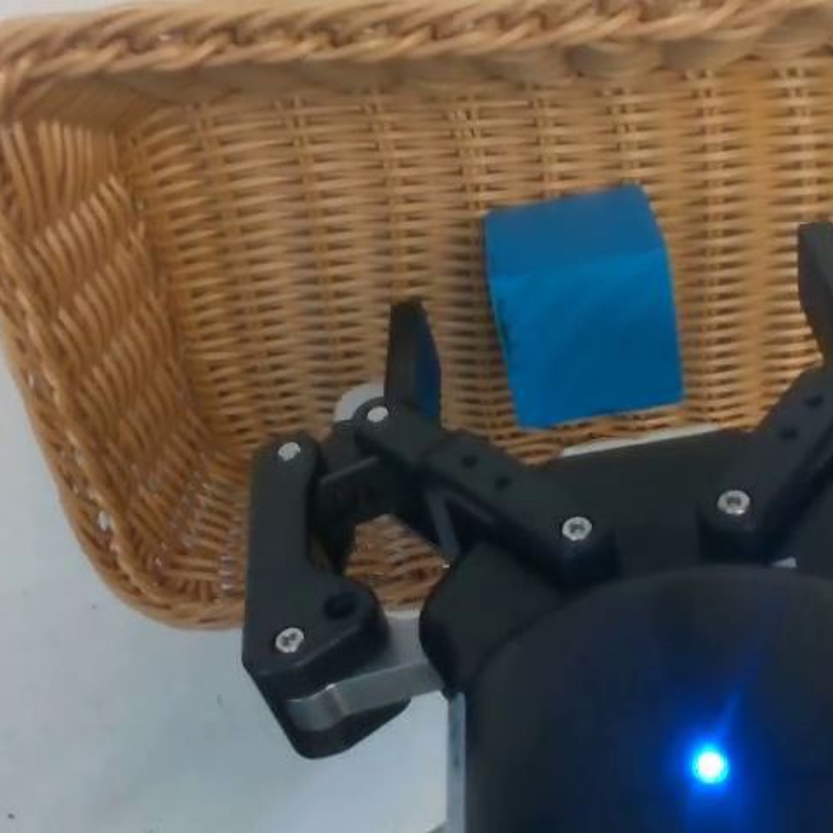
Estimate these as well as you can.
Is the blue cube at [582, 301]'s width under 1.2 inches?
nope
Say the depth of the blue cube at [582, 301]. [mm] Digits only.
284
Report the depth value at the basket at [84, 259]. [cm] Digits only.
30.7
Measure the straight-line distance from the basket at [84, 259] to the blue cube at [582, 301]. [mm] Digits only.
144
